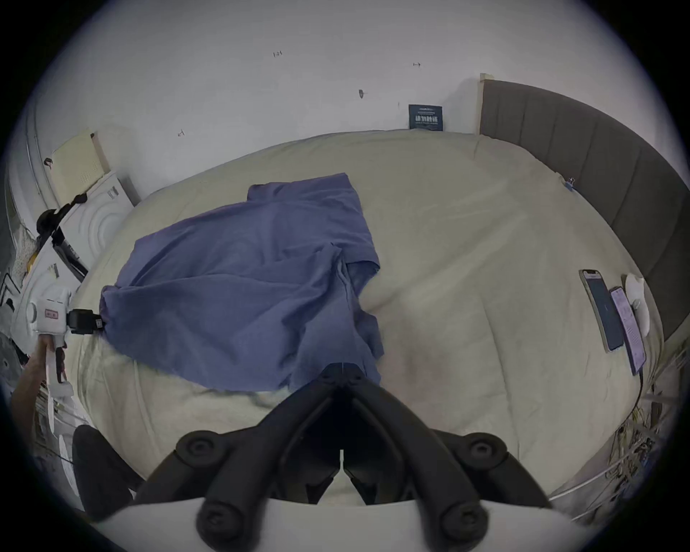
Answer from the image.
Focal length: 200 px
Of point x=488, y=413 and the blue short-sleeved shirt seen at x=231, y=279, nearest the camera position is point x=488, y=413.
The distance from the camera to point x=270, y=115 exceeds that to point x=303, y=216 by seventeen inches.
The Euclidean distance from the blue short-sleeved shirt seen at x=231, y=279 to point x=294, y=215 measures six inches.
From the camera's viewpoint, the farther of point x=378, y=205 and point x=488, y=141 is point x=488, y=141.
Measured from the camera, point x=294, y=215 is twelve inches away.
